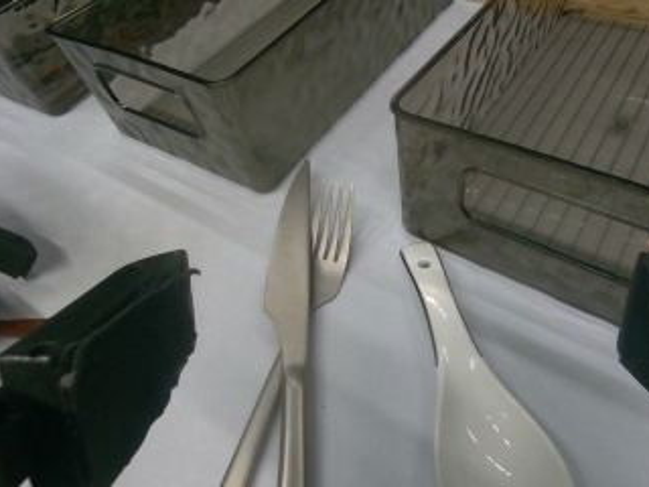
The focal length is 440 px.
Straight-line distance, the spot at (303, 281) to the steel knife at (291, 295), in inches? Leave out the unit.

0.4

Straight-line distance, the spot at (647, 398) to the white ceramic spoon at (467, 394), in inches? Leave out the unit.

2.8

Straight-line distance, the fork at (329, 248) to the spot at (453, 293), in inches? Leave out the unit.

2.6

